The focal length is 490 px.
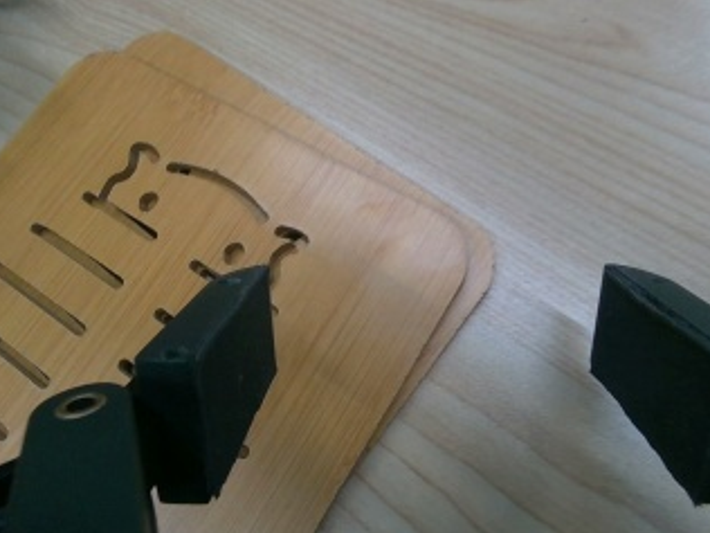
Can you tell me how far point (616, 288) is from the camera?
8.3cm

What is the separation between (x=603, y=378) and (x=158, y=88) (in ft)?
0.480

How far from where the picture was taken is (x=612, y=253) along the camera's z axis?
0.386ft

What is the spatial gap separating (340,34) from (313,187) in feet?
0.189

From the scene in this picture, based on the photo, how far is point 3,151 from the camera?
155mm

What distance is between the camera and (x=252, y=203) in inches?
5.23

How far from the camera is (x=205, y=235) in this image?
0.435 feet

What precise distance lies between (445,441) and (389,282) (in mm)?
40

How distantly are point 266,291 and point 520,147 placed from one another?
8.2 cm

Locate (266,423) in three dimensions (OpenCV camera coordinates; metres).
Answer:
(-0.020, 0.036, 0.114)

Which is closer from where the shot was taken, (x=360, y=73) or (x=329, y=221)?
(x=329, y=221)

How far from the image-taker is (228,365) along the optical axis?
3.01 inches

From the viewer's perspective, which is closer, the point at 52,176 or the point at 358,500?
the point at 358,500

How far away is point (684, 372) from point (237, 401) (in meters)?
0.068

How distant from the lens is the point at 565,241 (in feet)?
0.396

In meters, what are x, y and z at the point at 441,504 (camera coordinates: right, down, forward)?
(0.020, 0.054, 0.108)

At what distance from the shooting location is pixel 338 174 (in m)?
0.131

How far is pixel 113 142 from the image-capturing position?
0.148m

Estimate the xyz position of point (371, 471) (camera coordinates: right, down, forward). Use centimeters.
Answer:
(0.4, 4.8, 11.4)

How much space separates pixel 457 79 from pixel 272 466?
0.115 m
